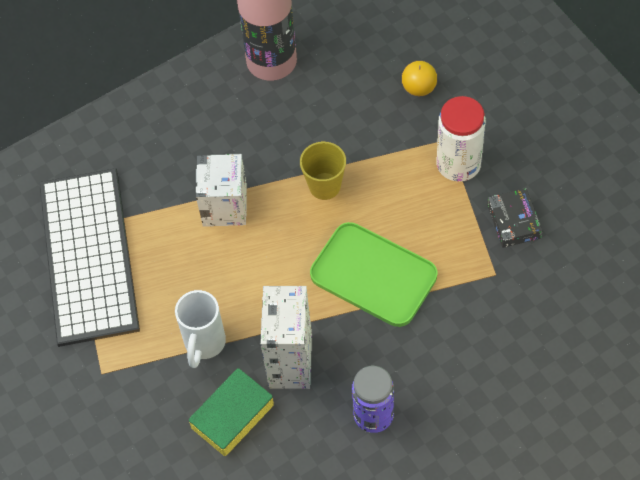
- Not the pixel distance, the real one: how far is the mug located at <196, 316> from the keyboard located at <88, 258>? I need it in meters.
- Looks like 0.21 m.
- i need the depth for the jar located at <460, 138>
I need it in meters.
- The depth is 2.27 m.
- Let me know the depth of pixel <486, 96>. I need it in meters.
- Estimated at 2.46 m.
- Work out how far the keyboard located at <88, 258> is from the camera's viewpoint. I need it in meters.
- About 2.33 m from the camera.
- Does the mug located at <196, 316> lie beyond 1 m of the camera? Return a boolean.
- True
- Find the depth of the box located at <514, 218>. I need it in meters.
- Depth: 2.32 m.
